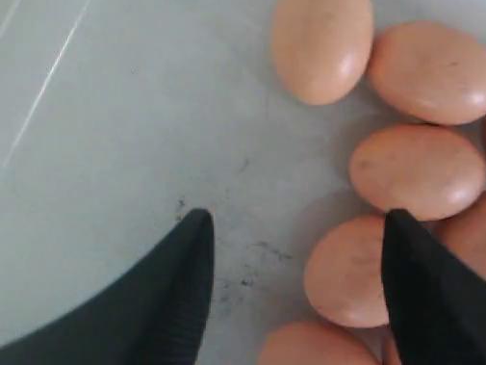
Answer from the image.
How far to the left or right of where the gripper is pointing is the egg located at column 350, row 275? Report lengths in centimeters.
1.9 cm right
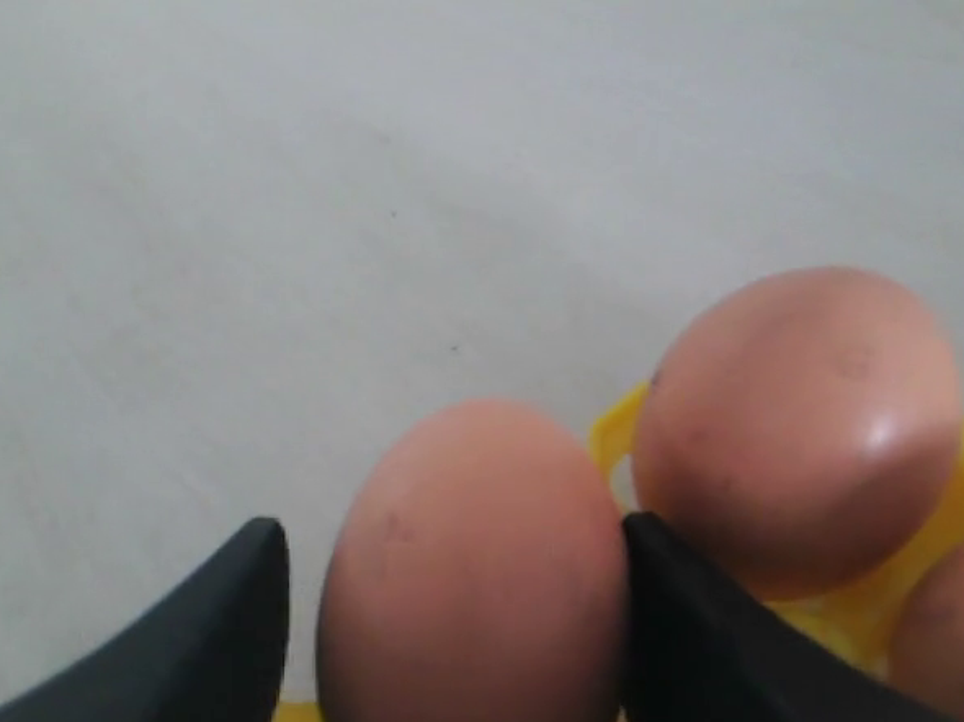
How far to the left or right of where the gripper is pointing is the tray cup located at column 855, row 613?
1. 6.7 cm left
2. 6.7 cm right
2
